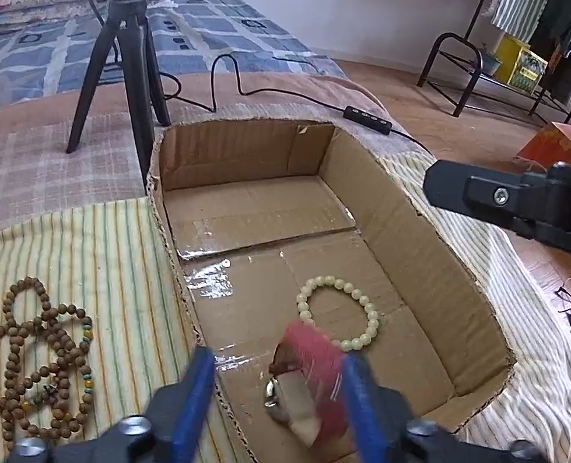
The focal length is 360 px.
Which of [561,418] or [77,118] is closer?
[561,418]

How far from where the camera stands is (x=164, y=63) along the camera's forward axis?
55.3 cm

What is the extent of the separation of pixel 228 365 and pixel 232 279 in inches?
2.54

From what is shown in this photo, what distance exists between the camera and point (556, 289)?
0.877m

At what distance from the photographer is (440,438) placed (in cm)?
6.3

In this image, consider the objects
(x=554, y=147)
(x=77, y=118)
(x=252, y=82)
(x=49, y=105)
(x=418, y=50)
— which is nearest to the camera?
(x=77, y=118)

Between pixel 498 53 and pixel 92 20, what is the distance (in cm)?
202.0

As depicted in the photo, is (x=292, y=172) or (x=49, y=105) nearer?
(x=292, y=172)

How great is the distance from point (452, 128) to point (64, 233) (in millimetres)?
1634

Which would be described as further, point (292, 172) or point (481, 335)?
point (292, 172)

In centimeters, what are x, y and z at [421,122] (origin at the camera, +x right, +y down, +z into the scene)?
(58.3, -47.9, 142.7)

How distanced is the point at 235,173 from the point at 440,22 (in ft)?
6.981

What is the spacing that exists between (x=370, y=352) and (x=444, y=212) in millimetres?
206

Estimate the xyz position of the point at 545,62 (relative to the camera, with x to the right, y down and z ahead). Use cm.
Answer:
(160.9, -110.0, 161.6)

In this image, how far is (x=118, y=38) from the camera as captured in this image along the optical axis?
0.236 meters

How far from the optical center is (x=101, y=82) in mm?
472

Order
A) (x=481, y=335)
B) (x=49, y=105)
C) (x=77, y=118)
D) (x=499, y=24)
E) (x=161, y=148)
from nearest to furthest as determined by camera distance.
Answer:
1. (x=481, y=335)
2. (x=161, y=148)
3. (x=77, y=118)
4. (x=49, y=105)
5. (x=499, y=24)

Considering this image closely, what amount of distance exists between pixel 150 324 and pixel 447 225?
30.1 cm

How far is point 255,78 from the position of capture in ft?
1.700

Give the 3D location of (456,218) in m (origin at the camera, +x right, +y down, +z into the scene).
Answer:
(0.190, -0.018, 0.369)

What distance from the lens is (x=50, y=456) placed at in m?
0.056

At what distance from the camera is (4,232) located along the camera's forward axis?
0.750 ft

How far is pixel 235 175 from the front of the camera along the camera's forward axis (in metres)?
0.318
